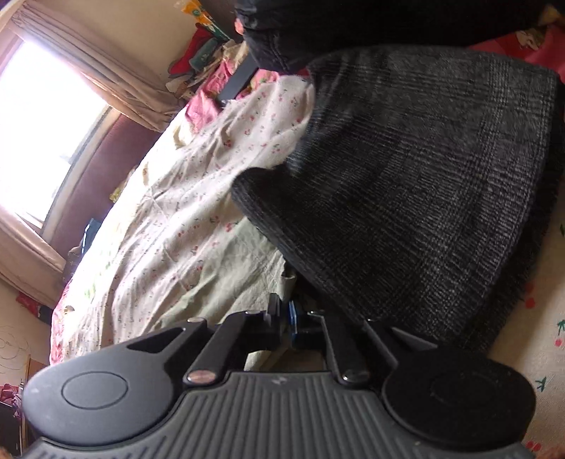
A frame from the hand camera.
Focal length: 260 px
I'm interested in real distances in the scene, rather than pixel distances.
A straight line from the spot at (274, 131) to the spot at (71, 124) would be 2.400 m long.
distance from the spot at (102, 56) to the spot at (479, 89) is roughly 2.302 m
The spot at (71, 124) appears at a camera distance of 1.626 m.
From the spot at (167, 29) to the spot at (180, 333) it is 2.282 m.
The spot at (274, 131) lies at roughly 0.312 m from the camera.
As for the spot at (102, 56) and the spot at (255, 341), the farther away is the spot at (102, 56).
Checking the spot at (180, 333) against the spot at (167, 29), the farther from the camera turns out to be the spot at (167, 29).
